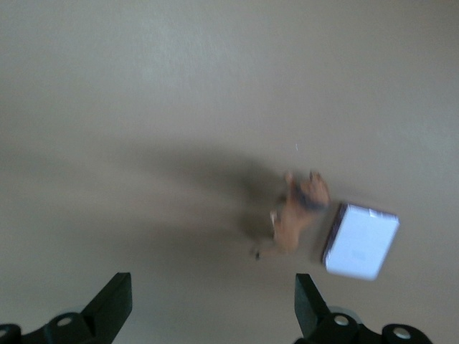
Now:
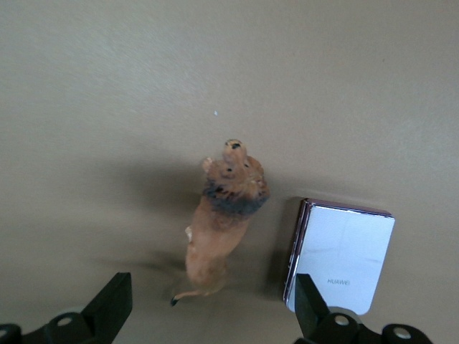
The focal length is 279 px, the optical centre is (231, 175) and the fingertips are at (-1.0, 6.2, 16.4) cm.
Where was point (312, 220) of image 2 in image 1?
[346, 219]
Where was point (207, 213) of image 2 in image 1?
[294, 208]
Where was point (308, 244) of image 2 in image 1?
[342, 231]
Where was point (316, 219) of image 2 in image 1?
[349, 218]
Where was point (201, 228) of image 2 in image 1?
[290, 215]
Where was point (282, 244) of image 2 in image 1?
[325, 228]
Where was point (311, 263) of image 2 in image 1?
[342, 243]
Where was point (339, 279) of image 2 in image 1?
[358, 254]
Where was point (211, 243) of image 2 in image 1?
[295, 224]
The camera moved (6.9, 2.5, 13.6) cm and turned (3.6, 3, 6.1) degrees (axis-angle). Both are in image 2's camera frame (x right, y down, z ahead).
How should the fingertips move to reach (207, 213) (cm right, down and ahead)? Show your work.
Match in image 1: (294, 208)
Lens distortion: small
With the camera's turn undone = (294, 208) rotated by (-3.6, -3, -6.1) degrees = (283, 219)
Shift in x = 283 - 207 = 76 px
Pixels from centre = 283 - 231 = 52 px
Depth = (focal length * move right - pixels from centre * move ahead) / shift = (279 * 6.9 - 52 * 13.6) / 76 = (1925.1 - 707.2) / 76 = 1217.9 / 76 = 16.0 cm
Right of the camera = (x - centre x) * depth / focal length = (207 - 231) * 16.0 / 279 = -1.4 cm
Down from the camera = (y - centre y) * depth / focal length = (213 - 175) * 16.0 / 279 = 2.2 cm
From the fingertips = (right, down, depth) - fingertips = (-1.4, 2.2, 16.0) - (-1.0, 6.2, 16.4) = (-0.4, -4.0, -0.4) cm
If I closed now, would that point be between the fingertips? no
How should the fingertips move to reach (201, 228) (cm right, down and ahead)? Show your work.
Match in image 1: (290, 215)
Lens distortion: small
With the camera's turn undone = (290, 215) rotated by (-3.6, -3, -6.1) degrees = (280, 227)
Shift in x = 280 - 201 = 79 px
Pixels from centre = 280 - 231 = 49 px
Depth = (focal length * move right - pixels from centre * move ahead) / shift = (279 * 6.9 - 49 * 13.6) / 79 = (1925.1 - 666.4) / 79 = 1258.7 / 79 = 15.9 cm
Right of the camera = (x - centre x) * depth / focal length = (201 - 231) * 15.9 / 279 = -1.7 cm
Down from the camera = (y - centre y) * depth / focal length = (228 - 175) * 15.9 / 279 = 3.0 cm
From the fingertips = (right, down, depth) - fingertips = (-1.7, 3.0, 15.9) - (-1.0, 6.2, 16.4) = (-0.7, -3.2, -0.5) cm
If I closed now, would that point be between the fingertips? no
